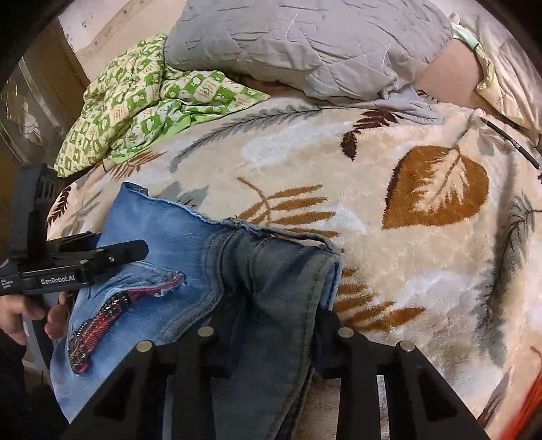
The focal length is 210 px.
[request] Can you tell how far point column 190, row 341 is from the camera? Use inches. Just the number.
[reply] 2.7
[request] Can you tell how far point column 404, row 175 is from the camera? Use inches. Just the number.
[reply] 6.5
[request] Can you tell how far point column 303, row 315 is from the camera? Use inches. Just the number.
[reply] 3.5
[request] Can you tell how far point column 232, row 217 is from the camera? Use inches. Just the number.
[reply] 7.1
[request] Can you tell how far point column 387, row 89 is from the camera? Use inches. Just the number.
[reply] 8.0
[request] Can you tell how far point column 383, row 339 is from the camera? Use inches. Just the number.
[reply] 4.2
